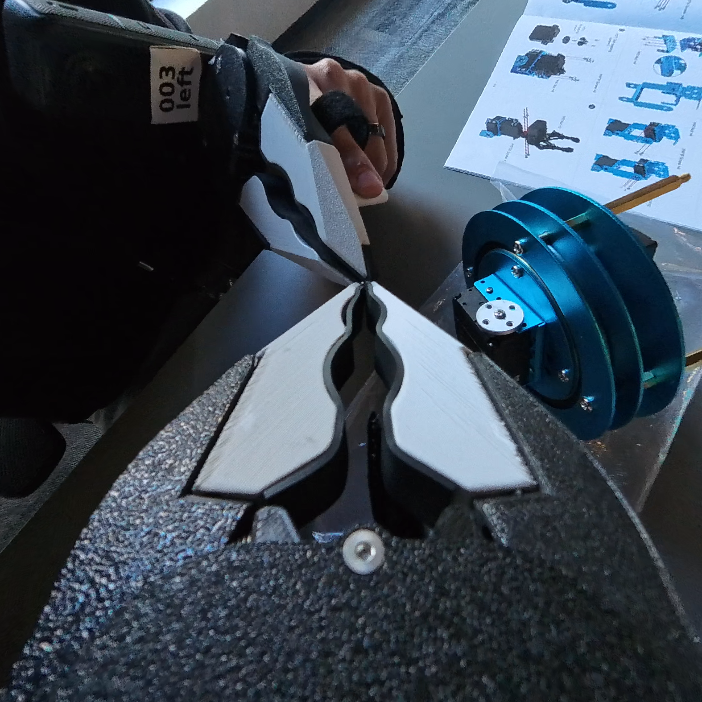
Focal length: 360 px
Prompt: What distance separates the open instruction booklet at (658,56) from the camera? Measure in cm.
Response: about 27.9 cm

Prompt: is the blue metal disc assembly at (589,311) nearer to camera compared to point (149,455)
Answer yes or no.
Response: no

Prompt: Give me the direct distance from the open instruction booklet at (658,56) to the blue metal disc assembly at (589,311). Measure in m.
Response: about 0.344 m

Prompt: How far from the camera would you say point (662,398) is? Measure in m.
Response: about 0.141 m

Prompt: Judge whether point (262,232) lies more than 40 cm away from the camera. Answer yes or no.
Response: no

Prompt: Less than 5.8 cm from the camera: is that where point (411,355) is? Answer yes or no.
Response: no

